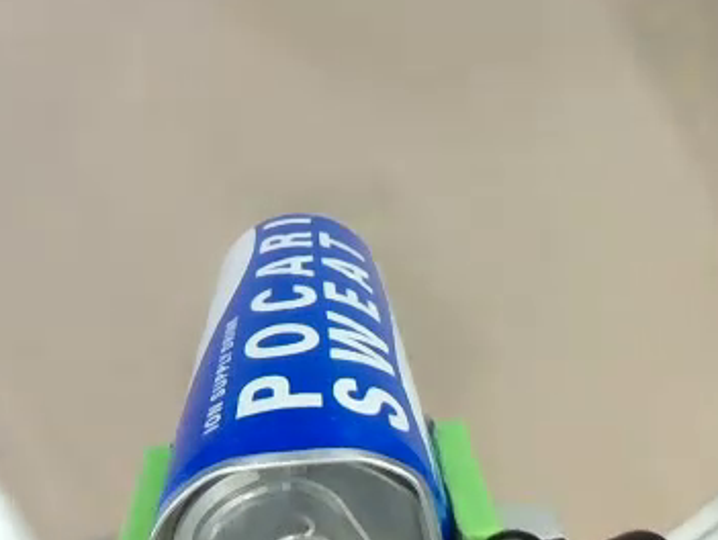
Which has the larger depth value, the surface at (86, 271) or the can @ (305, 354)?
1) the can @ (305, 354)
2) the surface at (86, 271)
2
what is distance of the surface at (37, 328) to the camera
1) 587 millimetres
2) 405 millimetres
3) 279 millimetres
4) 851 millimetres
2
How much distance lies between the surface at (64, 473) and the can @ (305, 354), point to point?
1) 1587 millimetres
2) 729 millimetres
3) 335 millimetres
3
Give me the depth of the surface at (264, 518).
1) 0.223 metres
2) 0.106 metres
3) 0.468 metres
2
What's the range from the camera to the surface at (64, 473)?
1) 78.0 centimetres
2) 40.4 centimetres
2
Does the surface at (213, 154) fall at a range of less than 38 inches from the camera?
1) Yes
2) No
1
